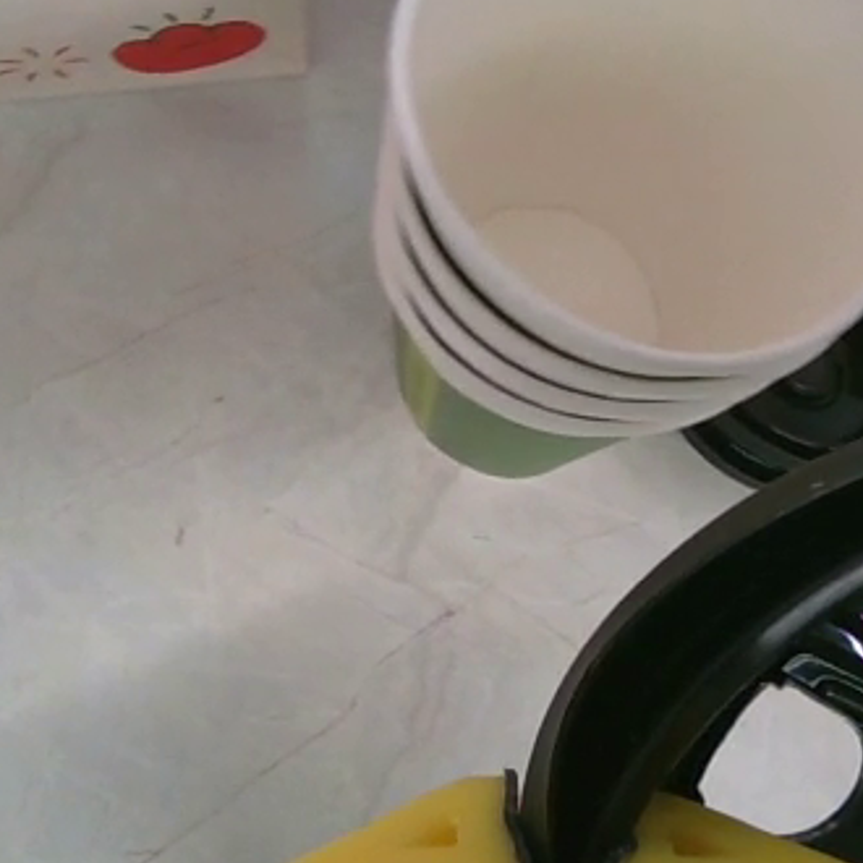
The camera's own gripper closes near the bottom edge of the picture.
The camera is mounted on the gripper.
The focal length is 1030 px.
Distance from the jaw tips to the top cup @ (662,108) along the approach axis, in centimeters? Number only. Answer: 15.1
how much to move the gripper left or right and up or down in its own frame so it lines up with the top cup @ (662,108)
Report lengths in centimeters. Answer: 2.0 right, 4.5 up
